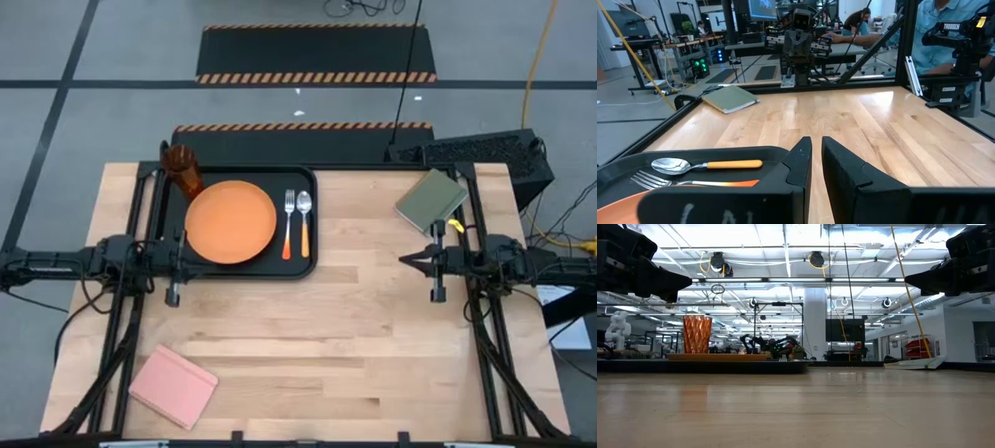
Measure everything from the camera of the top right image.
vertical offset, wrist-cam image, gripper line to the spoon at <670, 165>
Tell me briefly. -> 16cm down relative to the gripper axis.
I need to line up with the spoon at <670, 165>. How far sideways? Tell me briefly. -> Looks like 24cm left.
Determine the axial distance between the fingertips and the spoon at <670, 165>. Tell me briefly. -> Still 21cm.
